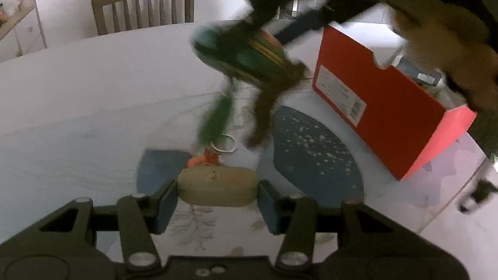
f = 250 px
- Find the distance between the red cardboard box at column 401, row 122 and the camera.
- around 218 millimetres
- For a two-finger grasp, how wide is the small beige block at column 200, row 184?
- around 20 millimetres
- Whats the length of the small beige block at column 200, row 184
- around 39 millimetres
